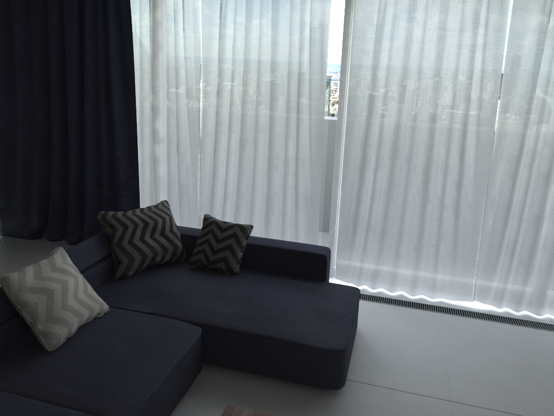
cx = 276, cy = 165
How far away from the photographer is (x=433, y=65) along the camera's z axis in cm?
359

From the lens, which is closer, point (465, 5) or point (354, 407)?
point (354, 407)

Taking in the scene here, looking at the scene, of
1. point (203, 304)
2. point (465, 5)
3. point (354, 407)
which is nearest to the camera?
point (354, 407)

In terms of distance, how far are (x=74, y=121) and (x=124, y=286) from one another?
6.35 ft

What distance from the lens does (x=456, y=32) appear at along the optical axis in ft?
11.6

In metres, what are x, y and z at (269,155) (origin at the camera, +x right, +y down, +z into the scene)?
(-0.07, -0.08, 4.08)

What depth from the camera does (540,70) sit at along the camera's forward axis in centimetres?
344

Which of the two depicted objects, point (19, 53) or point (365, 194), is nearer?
point (365, 194)

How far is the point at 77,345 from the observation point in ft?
8.35

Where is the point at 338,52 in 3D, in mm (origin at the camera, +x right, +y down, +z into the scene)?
(503, -920, 3913)

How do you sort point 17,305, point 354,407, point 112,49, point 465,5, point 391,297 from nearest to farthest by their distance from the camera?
1. point 17,305
2. point 354,407
3. point 465,5
4. point 391,297
5. point 112,49

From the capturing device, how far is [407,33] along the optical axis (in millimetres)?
3561

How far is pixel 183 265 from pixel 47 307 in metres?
1.20

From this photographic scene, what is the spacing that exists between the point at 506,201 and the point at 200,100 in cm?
267

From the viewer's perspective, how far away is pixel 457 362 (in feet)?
10.1

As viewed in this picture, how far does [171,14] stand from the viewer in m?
4.13

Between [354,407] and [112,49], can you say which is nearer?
[354,407]

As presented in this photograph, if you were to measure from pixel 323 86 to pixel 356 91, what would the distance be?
28 cm

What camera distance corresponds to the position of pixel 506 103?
3502 millimetres

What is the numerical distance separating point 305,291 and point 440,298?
135 cm

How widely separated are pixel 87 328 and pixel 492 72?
3192 mm

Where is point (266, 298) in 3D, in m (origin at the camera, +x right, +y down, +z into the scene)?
(-0.07, 0.87, 3.14)

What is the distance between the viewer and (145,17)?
422 cm
